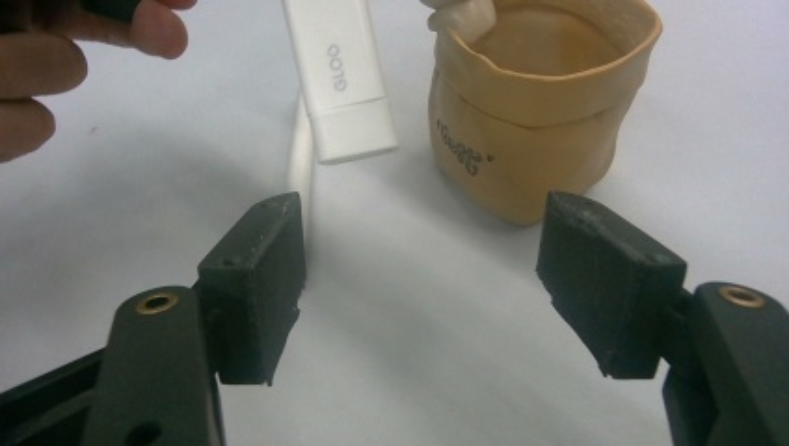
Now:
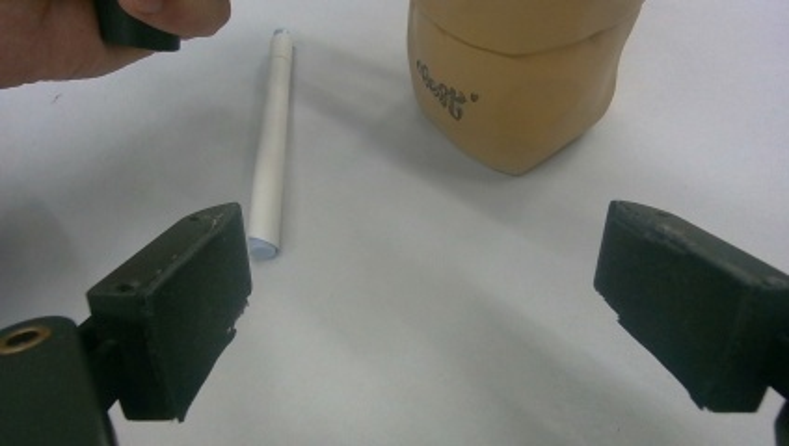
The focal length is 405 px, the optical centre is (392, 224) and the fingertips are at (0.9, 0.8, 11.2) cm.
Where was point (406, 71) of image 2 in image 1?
[425, 125]
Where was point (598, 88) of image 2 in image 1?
[599, 155]
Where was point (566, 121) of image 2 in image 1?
[571, 183]
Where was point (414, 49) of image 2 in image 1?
[435, 110]
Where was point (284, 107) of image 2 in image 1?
[308, 155]
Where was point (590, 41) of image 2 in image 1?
[594, 118]
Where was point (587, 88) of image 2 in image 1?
[589, 155]
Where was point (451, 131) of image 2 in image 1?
[466, 184]
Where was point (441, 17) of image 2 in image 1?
[464, 89]
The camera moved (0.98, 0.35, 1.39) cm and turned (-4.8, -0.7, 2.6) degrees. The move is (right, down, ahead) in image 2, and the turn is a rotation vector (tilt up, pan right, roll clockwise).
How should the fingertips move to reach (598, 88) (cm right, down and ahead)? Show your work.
Match in image 1: (599, 155)
Lens distortion: small
With the camera's turn undone = (599, 155) rotated by (4.8, 0.7, -2.6) degrees = (605, 109)
Disparity in y = 109 − 88 = 21 px
Pixels from centre = 109 − 224 = -115 px
Depth = (focal length × move down − pixels from centre × move ahead) / disparity = (405 × 0.35 − (-115) × 1.39) / 21 = (141.75 − (-159.85)) / 21 = 301.6 / 21 = 14.4 cm
Right of the camera = (x − centre x) × depth / focal length = (598 − 392) × 14.4 / 405 = 7.3 cm
Down from the camera = (y − centre y) × depth / focal length = (88 − 224) × 14.4 / 405 = -4.8 cm
Offset = (right, down, depth) − fingertips = (7.3, -4.8, 14.4) − (0.9, 0.8, 11.2) = (6.4, -5.6, 3.2) cm
Between the fingers? no
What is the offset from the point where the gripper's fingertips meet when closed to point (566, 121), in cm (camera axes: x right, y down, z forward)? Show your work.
Match in image 1: (571, 183)
Lens distortion: small
With the camera's turn undone = (571, 183) rotated by (4.8, 0.7, -2.6) degrees = (576, 140)
Disparity in y = 140 − 121 = 19 px
Pixels from centre = 140 − 224 = -84 px
Depth = (focal length × move down − pixels from centre × move ahead) / disparity = (405 × 0.35 − (-84) × 1.39) / 19 = (141.75 − (-116.76)) / 19 = 258.51 / 19 = 13.6 cm
Right of the camera = (x − centre x) × depth / focal length = (566 − 392) × 13.6 / 405 = 5.8 cm
Down from the camera = (y − centre y) × depth / focal length = (121 − 224) × 13.6 / 405 = -3.5 cm
Offset = (right, down, depth) − fingertips = (5.8, -3.5, 13.6) − (0.9, 0.8, 11.2) = (4.9, -4.3, 2.4) cm
Between the fingers? no
